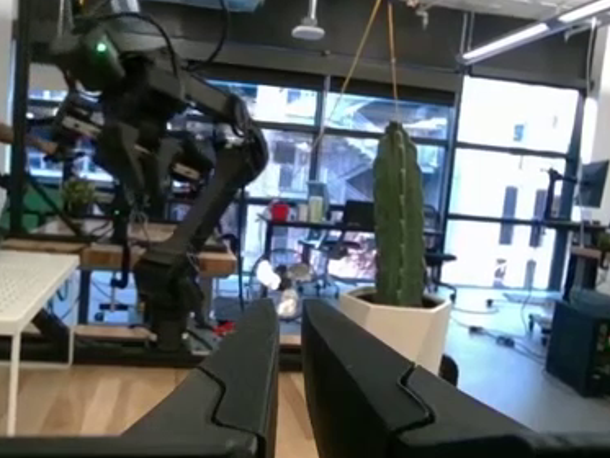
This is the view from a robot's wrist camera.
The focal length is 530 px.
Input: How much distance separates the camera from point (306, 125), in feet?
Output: Approx. 15.5 ft
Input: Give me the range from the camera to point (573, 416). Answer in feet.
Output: Approx. 9.7 ft
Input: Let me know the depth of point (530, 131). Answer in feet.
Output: Approx. 16.6 ft
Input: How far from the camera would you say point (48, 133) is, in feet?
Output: Approx. 1.7 ft
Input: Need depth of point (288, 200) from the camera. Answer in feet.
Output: Approx. 15.4 ft
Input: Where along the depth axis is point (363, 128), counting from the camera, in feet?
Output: Approx. 15.8 ft
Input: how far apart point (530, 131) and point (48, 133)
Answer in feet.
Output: Approx. 16.9 ft
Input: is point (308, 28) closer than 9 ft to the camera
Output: Nope
